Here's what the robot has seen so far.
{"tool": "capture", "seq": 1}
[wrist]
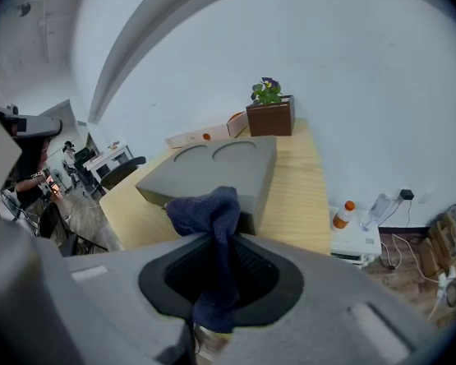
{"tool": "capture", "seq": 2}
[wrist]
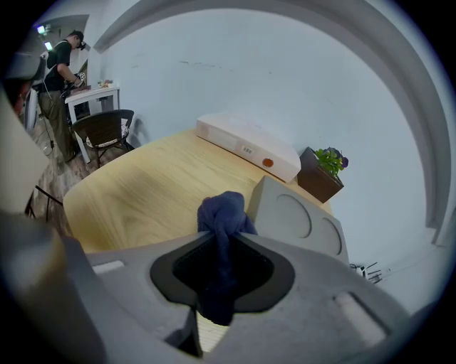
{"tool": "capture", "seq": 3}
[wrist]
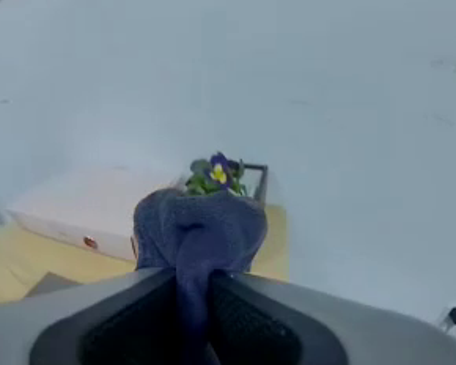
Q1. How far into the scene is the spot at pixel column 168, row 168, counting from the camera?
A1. Seen from the camera, the spot at pixel column 168, row 168 lies at a depth of 55 centimetres.

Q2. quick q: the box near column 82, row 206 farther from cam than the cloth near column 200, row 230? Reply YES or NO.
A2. YES

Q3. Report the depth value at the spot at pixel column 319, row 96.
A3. The camera sees the spot at pixel column 319, row 96 at a depth of 42 centimetres.

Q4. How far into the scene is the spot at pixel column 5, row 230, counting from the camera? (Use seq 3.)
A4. The range from the camera to the spot at pixel column 5, row 230 is 41 centimetres.

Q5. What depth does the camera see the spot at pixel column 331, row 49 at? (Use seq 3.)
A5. Relative to the camera, the spot at pixel column 331, row 49 sits at a depth of 38 centimetres.

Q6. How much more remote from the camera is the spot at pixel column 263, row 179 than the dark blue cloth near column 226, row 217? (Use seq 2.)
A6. Relative to the dark blue cloth near column 226, row 217, the spot at pixel column 263, row 179 is further back by 10 centimetres.

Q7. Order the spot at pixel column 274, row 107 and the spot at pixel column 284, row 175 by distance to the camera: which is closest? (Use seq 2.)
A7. In the depth comparison of the spot at pixel column 274, row 107 and the spot at pixel column 284, row 175, the closer one is the spot at pixel column 284, row 175.

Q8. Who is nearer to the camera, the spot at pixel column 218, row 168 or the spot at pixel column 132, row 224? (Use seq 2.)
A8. Between the spot at pixel column 218, row 168 and the spot at pixel column 132, row 224, the one that comes first in depth is the spot at pixel column 132, row 224.

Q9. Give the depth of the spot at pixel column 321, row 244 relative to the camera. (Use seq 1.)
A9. The image puts the spot at pixel column 321, row 244 at a depth of 11 centimetres.

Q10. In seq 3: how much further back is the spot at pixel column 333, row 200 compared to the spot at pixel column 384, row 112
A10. The spot at pixel column 333, row 200 is farther from the camera than the spot at pixel column 384, row 112 by 10 centimetres.

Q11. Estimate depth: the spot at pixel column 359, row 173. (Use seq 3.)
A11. The distance from the camera to the spot at pixel column 359, row 173 is 47 centimetres.

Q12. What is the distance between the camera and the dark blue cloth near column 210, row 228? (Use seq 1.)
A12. The scene depth at the dark blue cloth near column 210, row 228 is 10 centimetres.

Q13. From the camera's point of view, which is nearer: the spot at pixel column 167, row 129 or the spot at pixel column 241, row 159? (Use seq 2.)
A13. Measured from the camera, the closer of the spot at pixel column 167, row 129 and the spot at pixel column 241, row 159 is the spot at pixel column 241, row 159.

